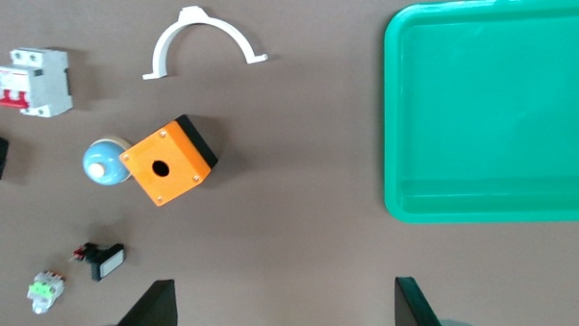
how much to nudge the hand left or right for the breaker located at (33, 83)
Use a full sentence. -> Seen from the wrist camera, the breaker located at (33, 83) is offset from the fingertips by 30.1 centimeters left.
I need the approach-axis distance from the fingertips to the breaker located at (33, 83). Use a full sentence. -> Along where the gripper points, the separation between its tips and the breaker located at (33, 83) is 27.1 centimeters.
